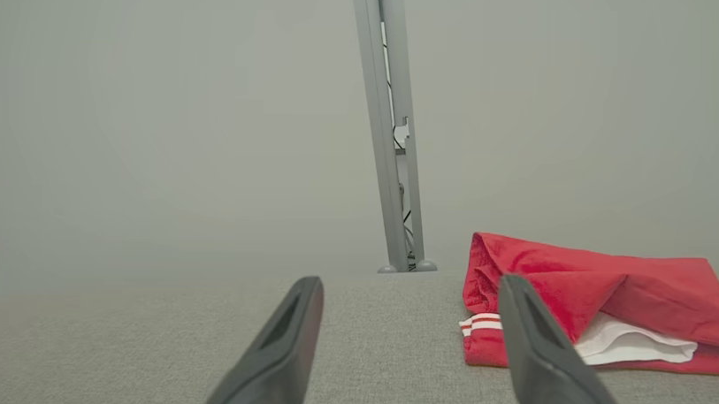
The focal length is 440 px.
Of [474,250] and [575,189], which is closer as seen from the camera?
[474,250]

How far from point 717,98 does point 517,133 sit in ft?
0.998

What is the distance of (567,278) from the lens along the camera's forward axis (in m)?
0.315

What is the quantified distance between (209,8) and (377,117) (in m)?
0.300

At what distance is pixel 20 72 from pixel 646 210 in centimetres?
108.4

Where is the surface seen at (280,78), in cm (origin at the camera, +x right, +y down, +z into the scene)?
(-12.4, -19.5, 73.5)

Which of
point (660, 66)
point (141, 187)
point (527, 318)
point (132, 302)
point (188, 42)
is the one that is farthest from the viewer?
point (141, 187)

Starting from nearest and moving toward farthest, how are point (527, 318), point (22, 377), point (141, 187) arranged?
point (527, 318)
point (22, 377)
point (141, 187)

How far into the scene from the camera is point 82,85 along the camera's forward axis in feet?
2.596

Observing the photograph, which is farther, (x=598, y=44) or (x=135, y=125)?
(x=135, y=125)

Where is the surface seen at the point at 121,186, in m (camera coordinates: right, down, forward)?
(-0.429, -0.026, 0.839)

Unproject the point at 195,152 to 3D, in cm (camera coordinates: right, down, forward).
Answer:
(-28.0, -8.3, 79.6)

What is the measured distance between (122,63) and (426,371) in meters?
0.723

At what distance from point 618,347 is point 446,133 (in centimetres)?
49.8

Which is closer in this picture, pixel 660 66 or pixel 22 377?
pixel 22 377

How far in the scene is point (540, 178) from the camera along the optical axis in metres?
0.716

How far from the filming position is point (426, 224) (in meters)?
0.782

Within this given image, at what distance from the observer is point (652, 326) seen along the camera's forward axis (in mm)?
276

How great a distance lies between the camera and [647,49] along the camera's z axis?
629mm

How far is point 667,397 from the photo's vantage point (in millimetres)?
245

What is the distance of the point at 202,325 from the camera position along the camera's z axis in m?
0.416

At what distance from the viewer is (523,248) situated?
391 millimetres

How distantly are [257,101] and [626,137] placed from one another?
0.597 m
